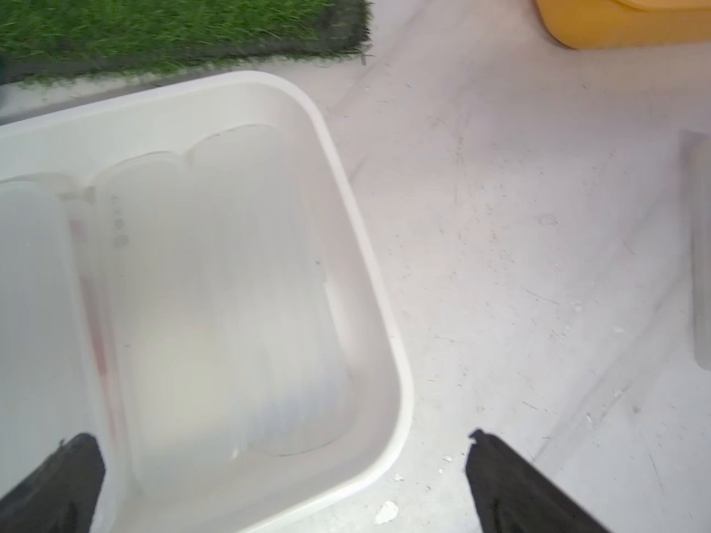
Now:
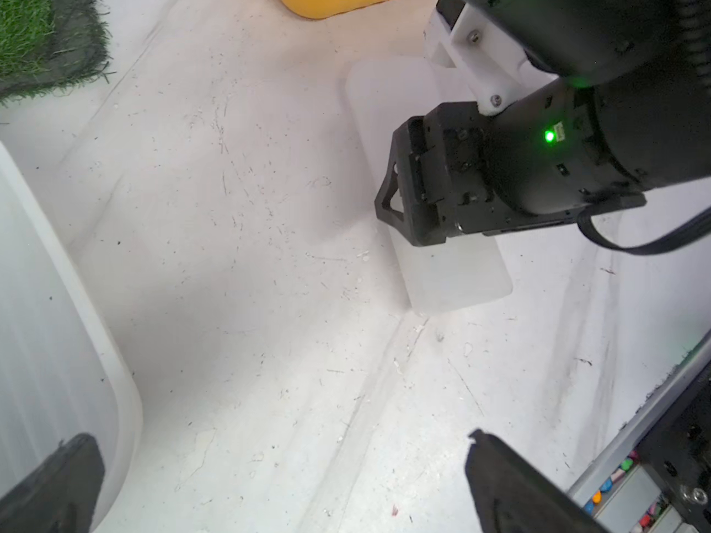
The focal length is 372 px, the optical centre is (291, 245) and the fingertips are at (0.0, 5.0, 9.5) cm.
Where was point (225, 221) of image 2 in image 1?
[451, 231]
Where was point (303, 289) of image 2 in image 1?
[513, 319]
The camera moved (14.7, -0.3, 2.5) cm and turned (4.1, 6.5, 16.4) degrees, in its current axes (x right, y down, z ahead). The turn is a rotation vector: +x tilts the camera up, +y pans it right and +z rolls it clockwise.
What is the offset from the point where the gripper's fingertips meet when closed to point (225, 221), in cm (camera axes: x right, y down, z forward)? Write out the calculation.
In image 1: (451, 231)
Lens distortion: small
Corrected for the turn = (451, 231) rotated by (-4.1, -6.5, -16.4) degrees = (397, 220)
Parallax in x = 397 − 225 = 172 px
Pixels from centre = 397 − 291 = 106 px
Depth = (focal length × move right − pixels from centre × move ahead) / parallax = (372 × 14.7 − 106 × 2.5) / 172 = (5468.4 − 265) / 172 = 5203.4 / 172 = 30.3 cm
Right of the camera = (x − centre x) × depth / focal length = (225 − 291) × 30.3 / 372 = -5.4 cm
Down from the camera = (y − centre y) × depth / focal length = (221 − 245) × 30.3 / 372 = -2.0 cm
From the fingertips = (right, down, depth) − fingertips = (-5.4, -2.0, 30.3) − (0.0, 5.0, 9.5) = (-5.4, -7.0, 20.8) cm
Is that point where the fingertips would close? no
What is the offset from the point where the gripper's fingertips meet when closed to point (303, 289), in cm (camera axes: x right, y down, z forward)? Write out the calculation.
In image 1: (513, 319)
Lens distortion: small
Corrected for the turn = (513, 319) rotated by (-4.1, -6.5, -16.4) degrees = (476, 284)
Parallax in x = 476 − 303 = 173 px
Pixels from centre = 476 − 291 = 185 px
Depth = (focal length × move right − pixels from centre × move ahead) / parallax = (372 × 14.7 − 185 × 2.5) / 173 = (5468.4 − 462.5) / 173 = 5005.9 / 173 = 28.9 cm
Right of the camera ≈ 0.9 cm
Down from the camera ≈ 3.2 cm
From the fingertips = (right, down, depth) − fingertips = (0.9, 3.2, 28.9) − (0.0, 5.0, 9.5) = (0.9, -1.8, 19.4) cm
Is that point where the fingertips would close? no
